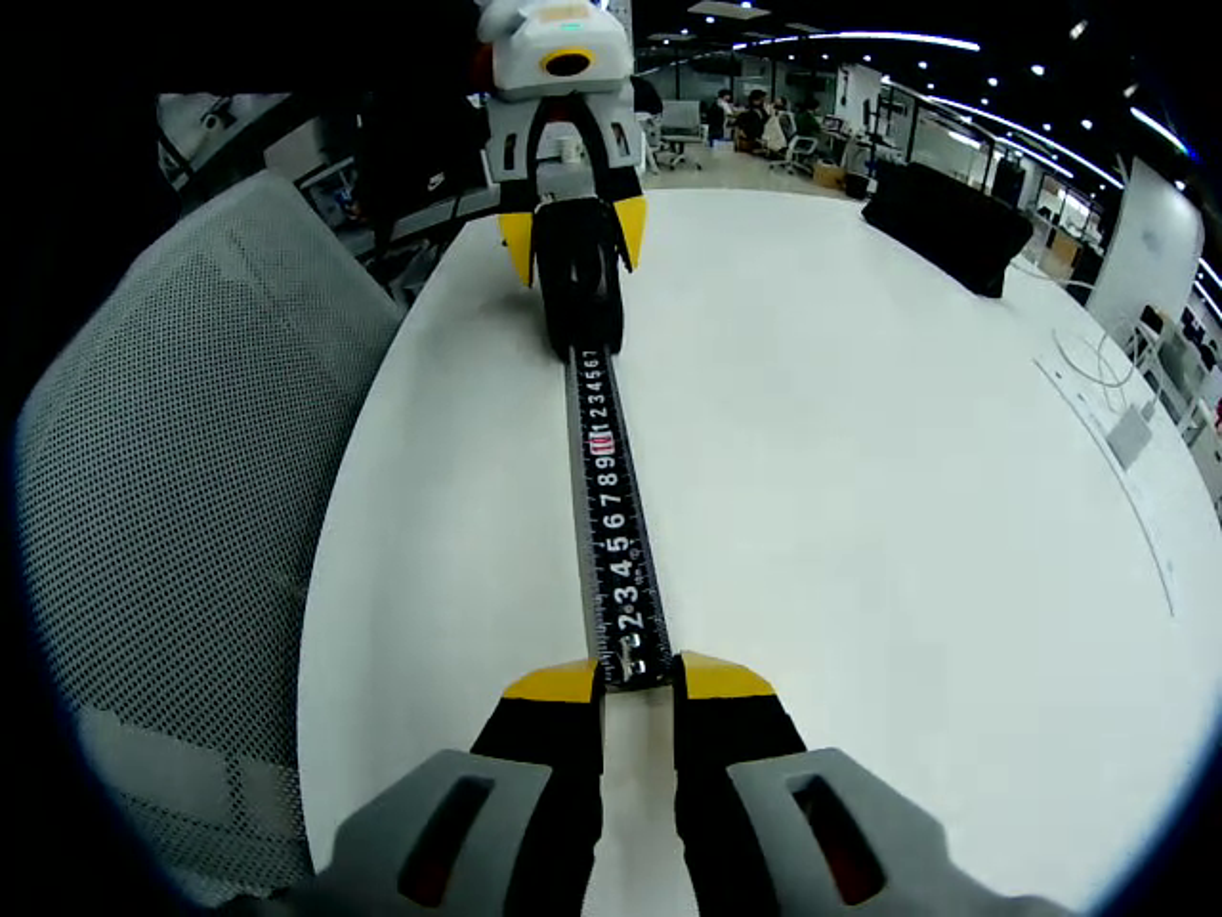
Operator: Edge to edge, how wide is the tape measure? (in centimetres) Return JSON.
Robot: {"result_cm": 2.6}
